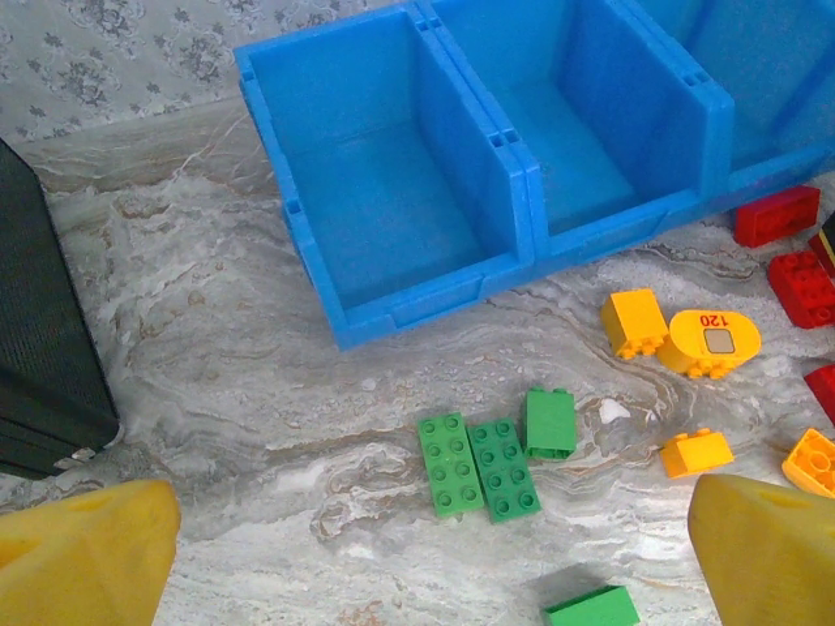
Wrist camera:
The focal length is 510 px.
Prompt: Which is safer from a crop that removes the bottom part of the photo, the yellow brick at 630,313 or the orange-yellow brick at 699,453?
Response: the yellow brick

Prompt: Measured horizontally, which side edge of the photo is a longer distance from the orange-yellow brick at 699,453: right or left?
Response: left

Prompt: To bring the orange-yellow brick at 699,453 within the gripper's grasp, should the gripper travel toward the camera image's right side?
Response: yes

